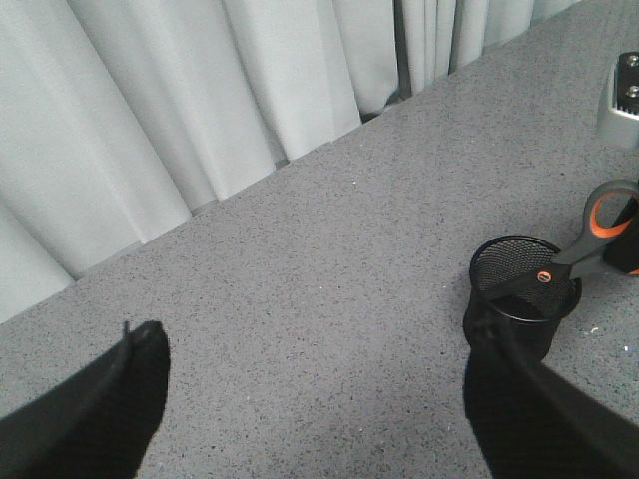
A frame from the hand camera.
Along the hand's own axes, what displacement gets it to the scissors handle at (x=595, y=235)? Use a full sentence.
The fingertips will meet the scissors handle at (x=595, y=235) after a gripper-frame move of 21.2 cm to the right, 7.1 cm down and 24.8 cm forward.
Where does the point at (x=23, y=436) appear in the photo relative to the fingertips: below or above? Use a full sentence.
In the photo, the point at (x=23, y=436) is below the fingertips.
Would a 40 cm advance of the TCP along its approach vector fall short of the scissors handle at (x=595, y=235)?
no
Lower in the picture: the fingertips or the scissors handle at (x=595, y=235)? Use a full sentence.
In the picture, the fingertips appear lower than the scissors handle at (x=595, y=235).
